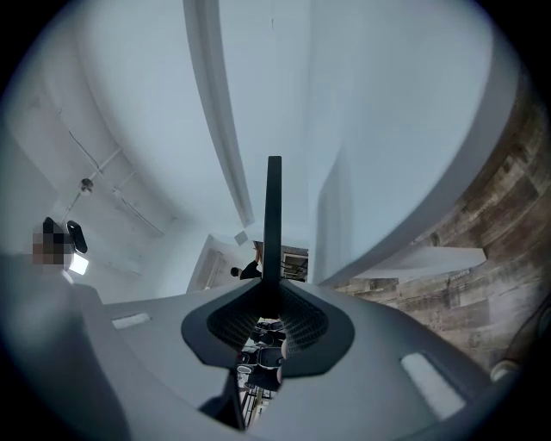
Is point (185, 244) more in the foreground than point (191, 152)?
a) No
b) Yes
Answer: a
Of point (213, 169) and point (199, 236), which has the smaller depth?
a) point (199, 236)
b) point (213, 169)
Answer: b
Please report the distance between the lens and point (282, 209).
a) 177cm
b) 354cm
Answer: a
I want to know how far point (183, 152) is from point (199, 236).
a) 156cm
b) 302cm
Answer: a
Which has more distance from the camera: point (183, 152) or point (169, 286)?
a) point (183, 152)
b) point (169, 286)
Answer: b
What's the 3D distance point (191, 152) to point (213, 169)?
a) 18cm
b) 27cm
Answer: b
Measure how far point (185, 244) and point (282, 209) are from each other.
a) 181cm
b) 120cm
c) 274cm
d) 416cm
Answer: a
